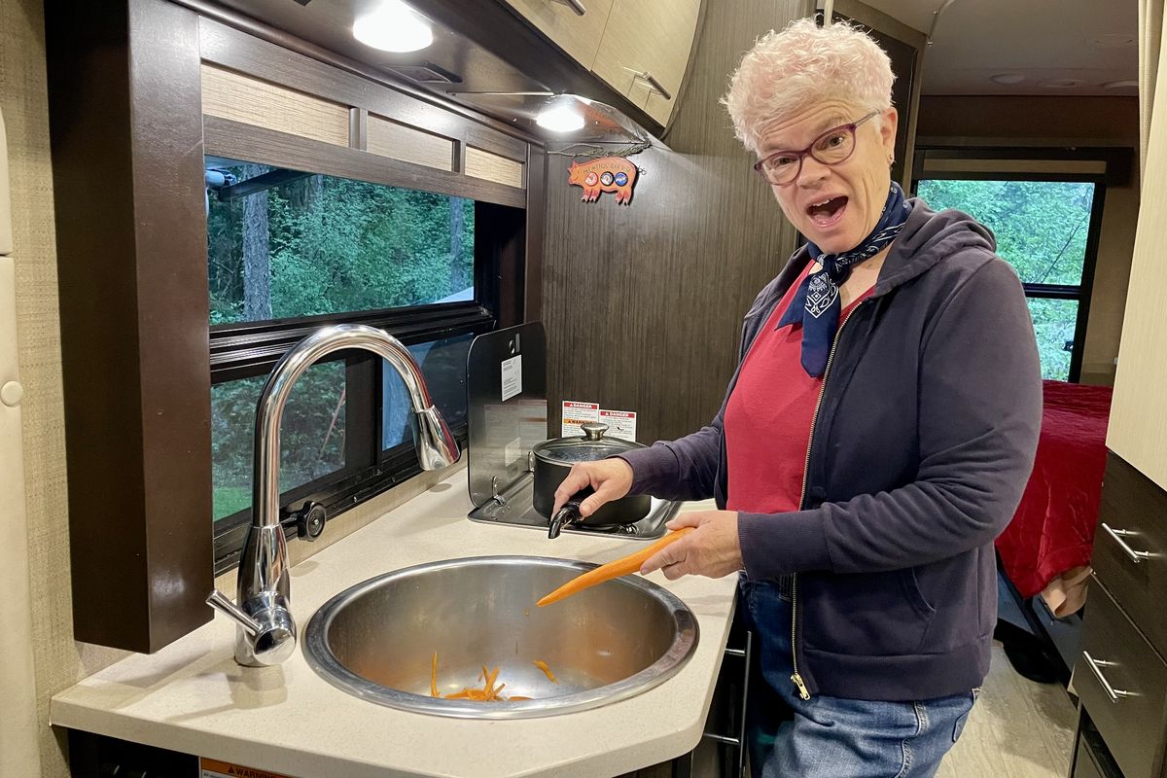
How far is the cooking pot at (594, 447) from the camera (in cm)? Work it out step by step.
Endpoints: (532, 496), (650, 496)
Real size: about 23.8 cm
Size in pixels = 650 - 532 = 118 px
Focal length: about 860 px
Depth = focal length * real size / size in pixels = 860 * 23.8 / 118 = 173.5 cm
